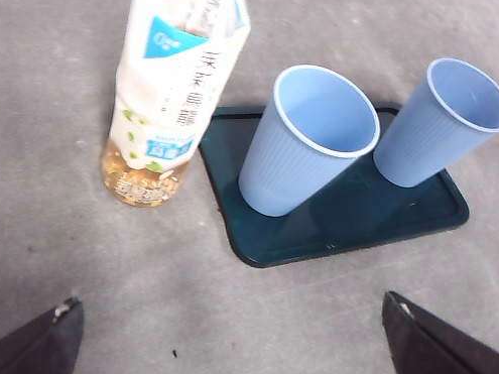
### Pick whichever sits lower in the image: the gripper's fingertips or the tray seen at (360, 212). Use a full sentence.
In the image, the gripper's fingertips appear lower than the tray seen at (360, 212).

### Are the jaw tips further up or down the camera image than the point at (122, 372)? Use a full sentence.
In the camera image, the jaw tips appear further up.

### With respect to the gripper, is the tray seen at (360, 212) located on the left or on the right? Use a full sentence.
Aligning the TCP with the tray seen at (360, 212) requires a shift to the right.

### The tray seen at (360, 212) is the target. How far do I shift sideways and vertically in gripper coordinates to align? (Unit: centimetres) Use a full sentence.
The in-plane displacement from the gripper axis to the tray seen at (360, 212) amounts to 11.6 cm to the right and 9.0 cm down.

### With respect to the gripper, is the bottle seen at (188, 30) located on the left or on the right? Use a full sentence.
Aligning the TCP with the bottle seen at (188, 30) requires a shift to the left.

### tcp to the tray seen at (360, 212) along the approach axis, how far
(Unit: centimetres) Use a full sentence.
In the gripper's forward direction, the gap from the tips to the tray seen at (360, 212) measures 28.9 cm.

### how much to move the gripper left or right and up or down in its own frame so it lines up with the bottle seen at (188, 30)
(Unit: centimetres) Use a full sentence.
The alignment correction needed for the bottle seen at (188, 30) in the gripper's own frame is 2.5 cm to the left and 6.9 cm up.

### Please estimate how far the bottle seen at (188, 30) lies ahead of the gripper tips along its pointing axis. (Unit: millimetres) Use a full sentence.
The gripper's remaining advance to be level with the bottle seen at (188, 30) is 148 mm.

